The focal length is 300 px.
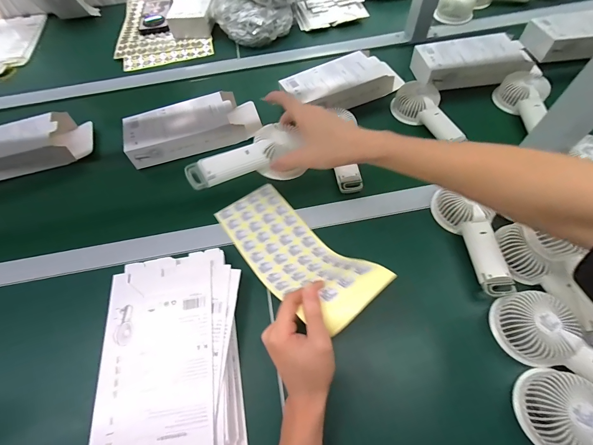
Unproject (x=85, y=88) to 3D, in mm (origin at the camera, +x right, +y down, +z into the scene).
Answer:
(-469, -297, 660)

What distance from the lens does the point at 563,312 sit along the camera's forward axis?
14.11 inches

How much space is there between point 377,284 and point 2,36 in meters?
1.123

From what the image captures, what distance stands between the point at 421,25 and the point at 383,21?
136 millimetres

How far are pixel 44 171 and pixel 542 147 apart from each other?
85.7 cm

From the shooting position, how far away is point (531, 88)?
0.553 m

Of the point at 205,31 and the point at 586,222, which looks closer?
the point at 586,222

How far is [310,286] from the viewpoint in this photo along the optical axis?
325 mm

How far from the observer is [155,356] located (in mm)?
372

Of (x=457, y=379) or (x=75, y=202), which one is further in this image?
(x=75, y=202)

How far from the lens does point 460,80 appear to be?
1.961ft

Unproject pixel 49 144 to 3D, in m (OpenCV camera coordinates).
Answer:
(-0.446, -0.140, 0.536)

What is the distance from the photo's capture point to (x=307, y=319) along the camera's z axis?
31.8cm

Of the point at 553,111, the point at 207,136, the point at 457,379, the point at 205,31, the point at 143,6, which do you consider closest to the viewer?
the point at 553,111

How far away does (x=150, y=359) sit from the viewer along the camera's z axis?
37.1 centimetres

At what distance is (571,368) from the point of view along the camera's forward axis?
34.6cm

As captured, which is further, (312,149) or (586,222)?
(312,149)

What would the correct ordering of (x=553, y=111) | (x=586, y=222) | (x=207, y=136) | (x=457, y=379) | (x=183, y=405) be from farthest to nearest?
(x=207, y=136) > (x=457, y=379) > (x=553, y=111) > (x=183, y=405) > (x=586, y=222)

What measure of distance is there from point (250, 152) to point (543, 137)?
1.365 feet

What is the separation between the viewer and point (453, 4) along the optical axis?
708mm

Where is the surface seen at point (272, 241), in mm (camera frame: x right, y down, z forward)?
(-39, 29, 471)

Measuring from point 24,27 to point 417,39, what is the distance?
3.351ft

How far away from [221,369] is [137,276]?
7.06 inches
